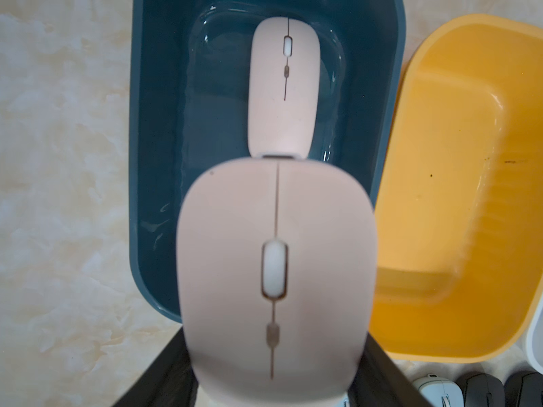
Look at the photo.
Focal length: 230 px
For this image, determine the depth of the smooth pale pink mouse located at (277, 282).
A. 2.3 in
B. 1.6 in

A

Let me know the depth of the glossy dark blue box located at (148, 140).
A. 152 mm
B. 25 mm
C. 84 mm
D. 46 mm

A

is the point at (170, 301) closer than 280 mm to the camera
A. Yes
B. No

A

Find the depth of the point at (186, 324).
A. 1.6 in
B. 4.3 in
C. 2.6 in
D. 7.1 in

C

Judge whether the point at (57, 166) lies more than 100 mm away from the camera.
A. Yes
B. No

A

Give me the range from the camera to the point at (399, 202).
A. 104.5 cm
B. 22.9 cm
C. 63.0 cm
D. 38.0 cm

B

